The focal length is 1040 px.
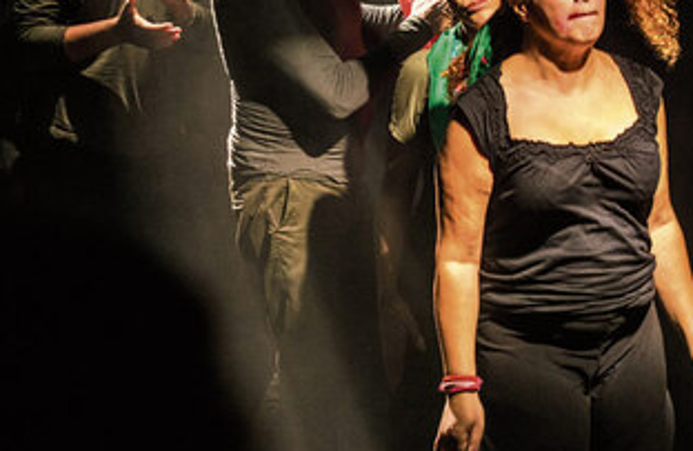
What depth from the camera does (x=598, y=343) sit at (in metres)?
2.68

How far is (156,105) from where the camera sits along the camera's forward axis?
10.6 ft

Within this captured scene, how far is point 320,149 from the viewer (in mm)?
3138

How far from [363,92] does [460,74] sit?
333 mm

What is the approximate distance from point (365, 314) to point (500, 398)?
65 cm

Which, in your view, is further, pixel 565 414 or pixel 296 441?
pixel 296 441

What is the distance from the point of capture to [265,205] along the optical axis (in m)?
3.17

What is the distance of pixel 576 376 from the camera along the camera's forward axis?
266 cm

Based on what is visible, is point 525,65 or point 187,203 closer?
point 525,65

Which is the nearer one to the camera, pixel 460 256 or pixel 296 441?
pixel 460 256

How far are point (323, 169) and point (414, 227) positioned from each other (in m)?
0.33

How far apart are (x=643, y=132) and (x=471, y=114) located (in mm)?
458

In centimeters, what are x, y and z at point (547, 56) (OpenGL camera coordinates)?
(52, 43, -263)

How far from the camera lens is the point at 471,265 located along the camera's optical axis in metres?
2.63

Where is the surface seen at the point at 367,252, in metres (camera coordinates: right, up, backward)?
(0.07, -0.08, -3.22)

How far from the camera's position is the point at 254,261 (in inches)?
128

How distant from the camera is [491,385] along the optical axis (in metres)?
2.71

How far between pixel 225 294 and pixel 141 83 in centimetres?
72

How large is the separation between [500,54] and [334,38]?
0.54 metres

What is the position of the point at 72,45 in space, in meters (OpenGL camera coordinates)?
(-0.83, 0.54, -3.12)

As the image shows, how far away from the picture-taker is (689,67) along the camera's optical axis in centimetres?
323
